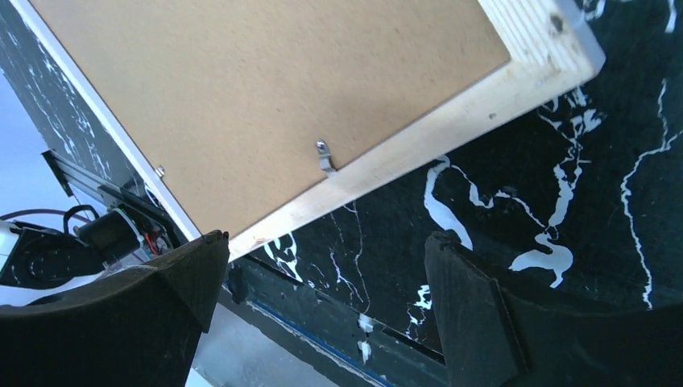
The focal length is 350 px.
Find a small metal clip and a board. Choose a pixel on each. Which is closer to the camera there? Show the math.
Small metal clip: pixel (320, 145), depth ≈ 18.1 cm
Board: pixel (219, 82), depth ≈ 20.4 cm
Compare the depths: 18.1 < 20.4
Closer: small metal clip
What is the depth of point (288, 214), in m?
0.213
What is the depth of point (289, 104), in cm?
18.0
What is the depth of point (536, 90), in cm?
10.1
